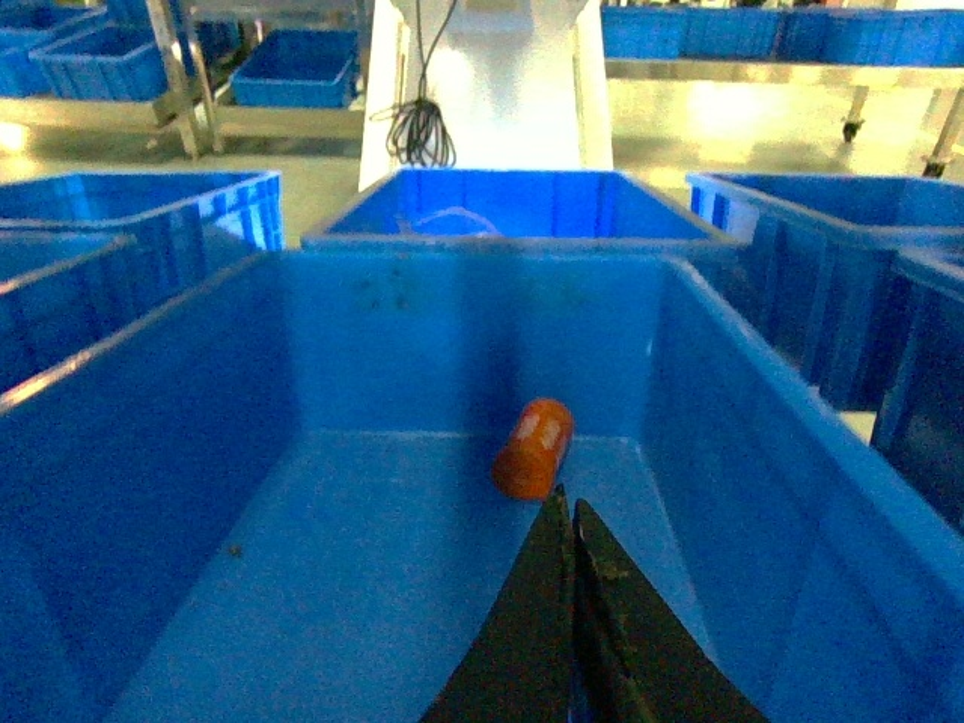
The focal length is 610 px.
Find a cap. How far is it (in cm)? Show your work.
Position in the image: (535, 446)
Edge pixels: (510, 439), (562, 459)
Apparent span = √((562 - 510)² + (459 - 439)²) = 56 px
True span ≈ 3.9 cm
Distance from the camera = focal length · true span / apparent span = 610 · 3.9 / 56 = 42.5 cm
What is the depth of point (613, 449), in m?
0.486
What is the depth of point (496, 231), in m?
0.890
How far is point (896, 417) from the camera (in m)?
0.479
